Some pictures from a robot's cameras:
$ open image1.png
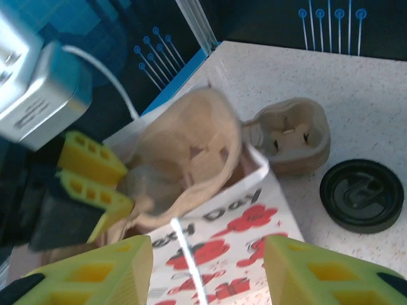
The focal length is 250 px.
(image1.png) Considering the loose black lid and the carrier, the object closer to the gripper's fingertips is the carrier.
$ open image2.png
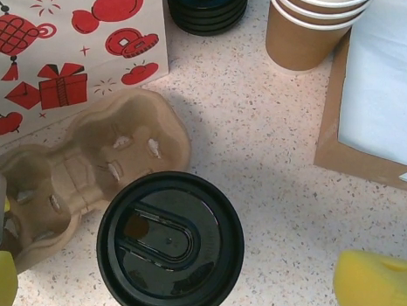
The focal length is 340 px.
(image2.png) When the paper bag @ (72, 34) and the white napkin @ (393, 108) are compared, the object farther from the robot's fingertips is the white napkin.
